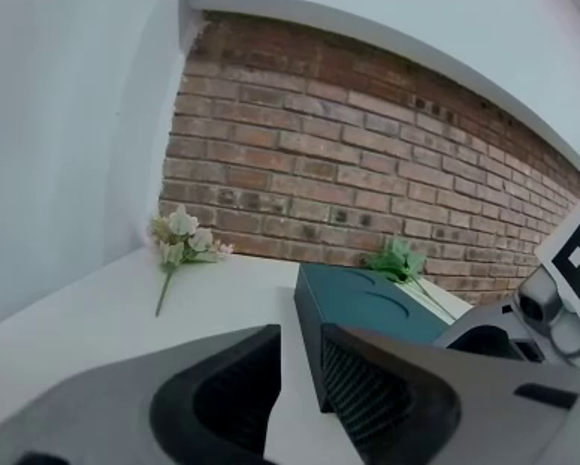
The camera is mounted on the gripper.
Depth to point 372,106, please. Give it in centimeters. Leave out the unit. 58.6
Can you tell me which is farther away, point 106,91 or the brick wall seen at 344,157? brick wall seen at 344,157
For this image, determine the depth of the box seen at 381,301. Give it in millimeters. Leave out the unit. 275
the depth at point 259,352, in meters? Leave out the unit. 0.092
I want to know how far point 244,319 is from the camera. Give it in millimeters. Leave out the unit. 310
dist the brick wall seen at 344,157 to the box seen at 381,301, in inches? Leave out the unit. 17.5
